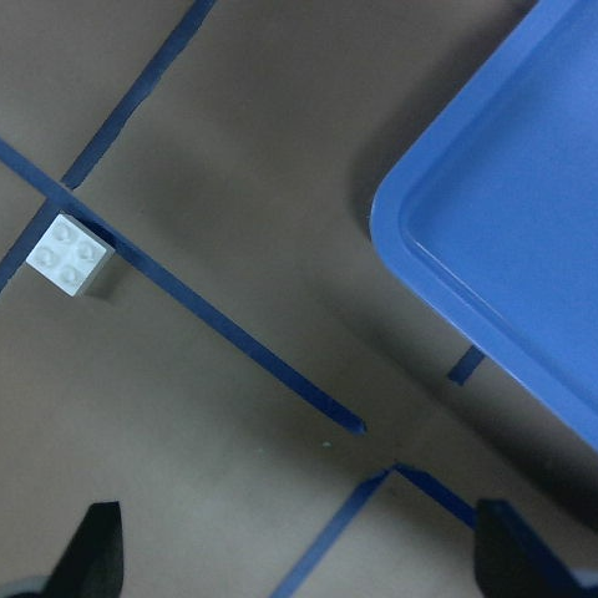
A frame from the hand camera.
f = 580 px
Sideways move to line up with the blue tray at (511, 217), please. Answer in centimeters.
About 12.7 centimeters to the right, I think.
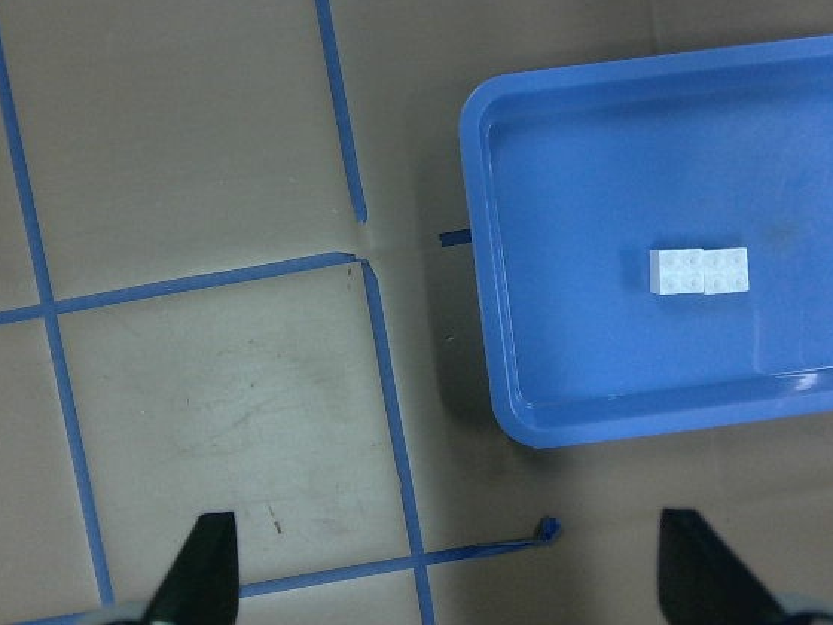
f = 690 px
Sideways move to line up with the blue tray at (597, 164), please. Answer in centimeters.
About 13.2 centimeters to the right, I think.
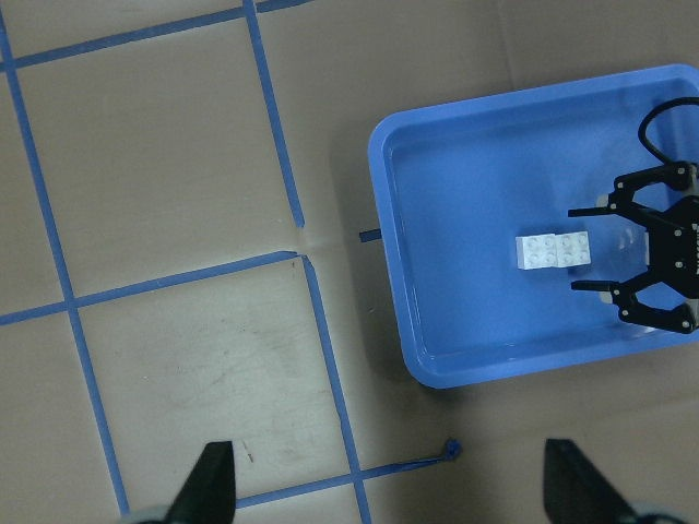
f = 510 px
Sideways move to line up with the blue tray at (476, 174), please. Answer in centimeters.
About 10.8 centimeters to the right, I think.
